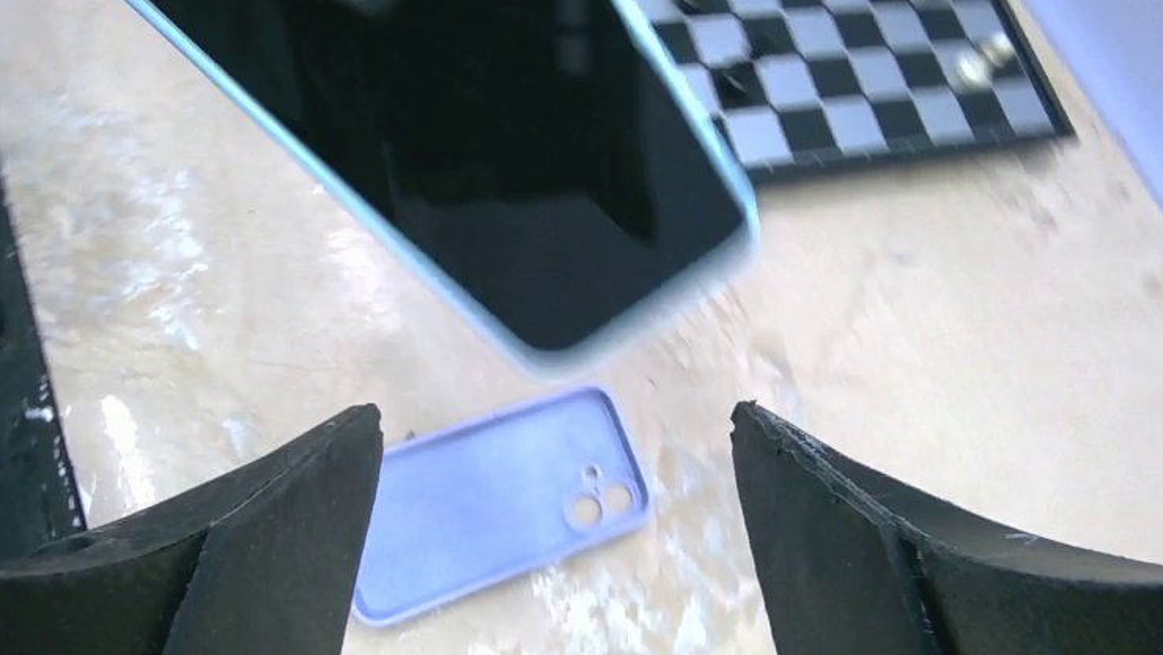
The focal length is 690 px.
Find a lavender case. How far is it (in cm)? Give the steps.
Position in the image: (507, 492)
Opposite edges: (453, 429), (511, 577)
Size in pixels = sqrt((511 - 453)**2 + (577 - 429)**2) = 159 px
True size ~ 7.6 cm
Distance from the camera = focal length * true size / size in pixels = 690 * 7.6 / 159 = 33.0 cm
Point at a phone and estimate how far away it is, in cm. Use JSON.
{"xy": [476, 98], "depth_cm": 14.9}
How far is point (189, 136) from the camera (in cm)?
36.1
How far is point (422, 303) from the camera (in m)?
0.357
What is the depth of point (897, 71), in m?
0.452
